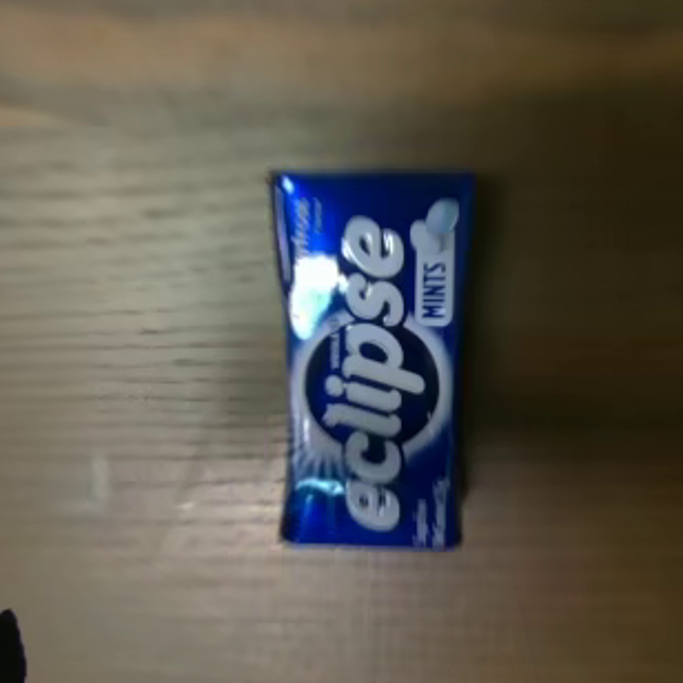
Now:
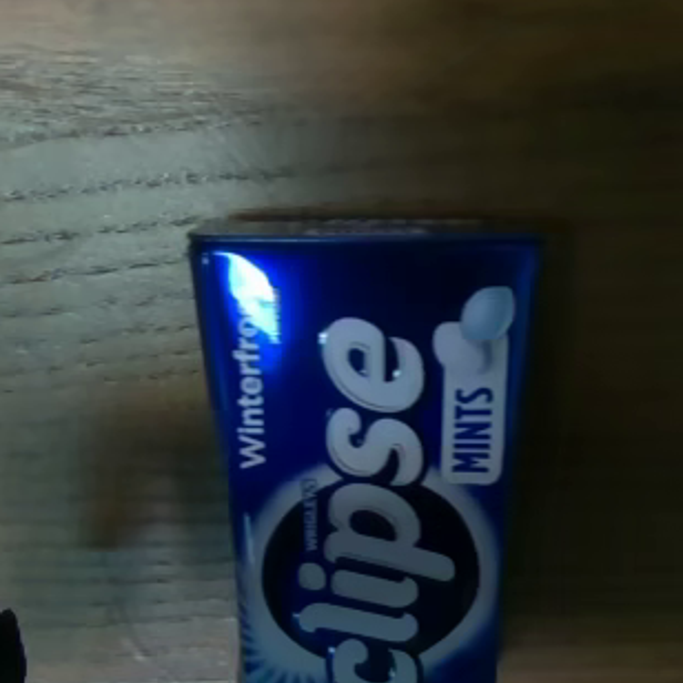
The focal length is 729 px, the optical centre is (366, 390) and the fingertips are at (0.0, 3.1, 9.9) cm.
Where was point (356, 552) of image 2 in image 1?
[362, 370]
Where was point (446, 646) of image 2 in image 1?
[419, 440]
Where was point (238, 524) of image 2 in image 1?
[290, 348]
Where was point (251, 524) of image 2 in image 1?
[298, 348]
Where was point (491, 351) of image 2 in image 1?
[444, 240]
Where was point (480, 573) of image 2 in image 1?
[439, 387]
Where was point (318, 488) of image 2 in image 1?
[339, 326]
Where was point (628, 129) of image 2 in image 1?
[545, 121]
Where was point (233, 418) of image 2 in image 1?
[290, 277]
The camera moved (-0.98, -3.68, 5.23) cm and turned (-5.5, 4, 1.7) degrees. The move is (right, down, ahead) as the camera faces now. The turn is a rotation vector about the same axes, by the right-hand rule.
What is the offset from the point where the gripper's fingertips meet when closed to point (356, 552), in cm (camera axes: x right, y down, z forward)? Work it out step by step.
In image 1: (362, 370)
Lens distortion: small
Corrected for the turn = (362, 370) rotated by (5.5, -4, -1.7) degrees = (309, 300)
Disparity in y = 300 - 552 = -252 px
Pixels from centre = 300 - 390 = -90 px
Depth = (focal length * move down - pixels from centre * move ahead) / disparity = (729 * (-3.68) - (-90) * 5.23) / (-252) = (-2682.72 - (-470.7)) / (-252) = -2212.02 / (-252) = 8.8 cm
Right of the camera = (x - centre x) * depth / focal length = (356 - 366) * 8.8 / 729 = -0.1 cm
Down from the camera = (y - centre y) * depth / focal length = (552 - 390) * 8.8 / 729 = 2.0 cm
Offset = (right, down, depth) - fingertips = (-0.1, 2.0, 8.8) - (0.0, 3.1, 9.9) = (-0.1, -1.1, -1.1) cm
Would closing now pinch that exact spot? maybe
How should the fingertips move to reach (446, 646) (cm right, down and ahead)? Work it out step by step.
In image 1: (419, 440)
Lens distortion: small
Corrected for the turn = (419, 440) rotated by (5.5, -4, -1.7) degrees = (368, 369)
Disparity in y = 369 - 646 = -277 px
Pixels from centre = 369 - 390 = -21 px
Depth = (focal length * move down - pixels from centre * move ahead) / disparity = (729 * (-3.68) - (-21) * 5.23) / (-277) = (-2682.72 - (-109.83)) / (-277) = -2572.89 / (-277) = 9.3 cm
Right of the camera = (x - centre x) * depth / focal length = (446 - 366) * 9.3 / 729 = 1.0 cm
Down from the camera = (y - centre y) * depth / focal length = (646 - 390) * 9.3 / 729 = 3.3 cm
Offset = (right, down, depth) - fingertips = (1.0, 3.3, 9.3) - (0.0, 3.1, 9.9) = (1.0, 0.2, -0.6) cm
Would closing now pinch that exact spot? yes
